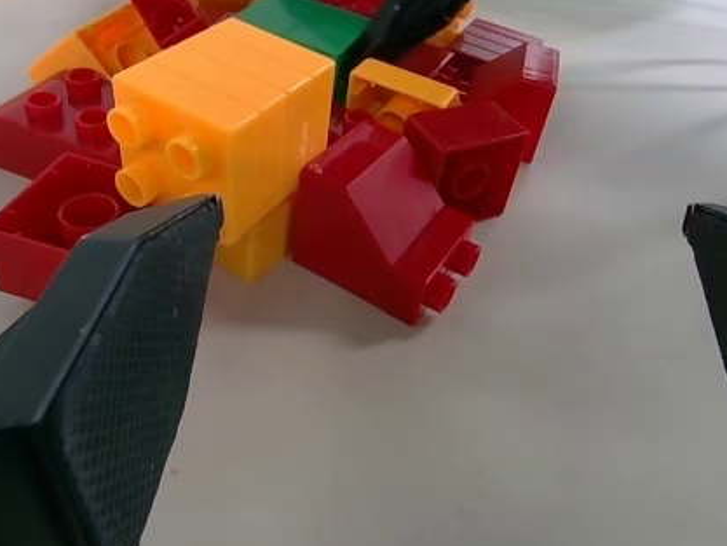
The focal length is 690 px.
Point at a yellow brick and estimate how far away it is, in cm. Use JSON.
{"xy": [211, 116], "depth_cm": 14.3}
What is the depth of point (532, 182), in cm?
23.8
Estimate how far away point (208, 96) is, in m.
0.148
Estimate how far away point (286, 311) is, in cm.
17.4
